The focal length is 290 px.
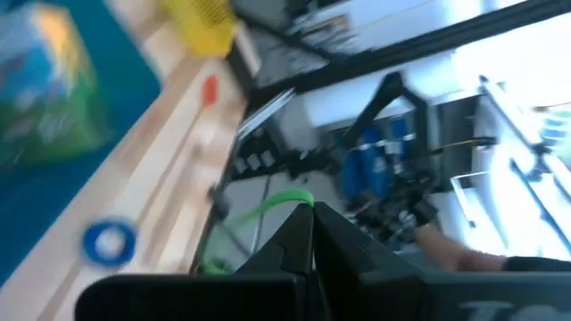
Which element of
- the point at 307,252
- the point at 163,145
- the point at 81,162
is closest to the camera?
the point at 307,252

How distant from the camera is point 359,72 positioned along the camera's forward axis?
592 millimetres

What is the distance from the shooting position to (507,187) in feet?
13.206

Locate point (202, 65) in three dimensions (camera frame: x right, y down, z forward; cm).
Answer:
(-15.5, -17.8, 52.4)

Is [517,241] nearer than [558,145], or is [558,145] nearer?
[558,145]

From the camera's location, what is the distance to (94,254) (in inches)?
10.48

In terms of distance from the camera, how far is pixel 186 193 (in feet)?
1.347

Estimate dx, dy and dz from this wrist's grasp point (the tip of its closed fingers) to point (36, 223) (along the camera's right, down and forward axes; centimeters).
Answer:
(-16.7, 1.9, 6.9)

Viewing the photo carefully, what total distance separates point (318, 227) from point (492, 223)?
17.775ft

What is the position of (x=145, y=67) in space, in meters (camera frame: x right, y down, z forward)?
(-0.145, -0.099, 0.295)

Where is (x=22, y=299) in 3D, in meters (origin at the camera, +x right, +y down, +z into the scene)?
(-0.197, 0.101, 0.213)

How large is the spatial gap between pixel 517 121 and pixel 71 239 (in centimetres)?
364.5

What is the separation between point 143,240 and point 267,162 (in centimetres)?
49.0

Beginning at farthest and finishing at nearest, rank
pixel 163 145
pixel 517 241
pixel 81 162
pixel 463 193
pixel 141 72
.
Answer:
pixel 463 193 → pixel 517 241 → pixel 163 145 → pixel 141 72 → pixel 81 162

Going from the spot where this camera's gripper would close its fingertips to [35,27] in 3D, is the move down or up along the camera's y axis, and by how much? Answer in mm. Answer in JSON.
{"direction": "up", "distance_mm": 108}

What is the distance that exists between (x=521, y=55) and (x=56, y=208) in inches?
162.95

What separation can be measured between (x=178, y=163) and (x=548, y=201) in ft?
14.630

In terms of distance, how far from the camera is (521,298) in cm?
3.5

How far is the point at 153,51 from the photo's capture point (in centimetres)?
40.9

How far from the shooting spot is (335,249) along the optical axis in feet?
0.238

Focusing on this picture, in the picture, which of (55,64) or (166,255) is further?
(166,255)

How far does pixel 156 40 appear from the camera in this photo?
41.8 centimetres

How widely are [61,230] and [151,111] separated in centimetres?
18.5

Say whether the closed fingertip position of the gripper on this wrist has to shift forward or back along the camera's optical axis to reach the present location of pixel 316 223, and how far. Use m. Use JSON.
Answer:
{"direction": "back", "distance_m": 0.021}

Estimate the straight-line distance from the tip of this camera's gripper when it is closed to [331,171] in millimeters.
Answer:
707

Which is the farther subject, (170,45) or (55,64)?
(170,45)

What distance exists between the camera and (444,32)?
21.37 inches
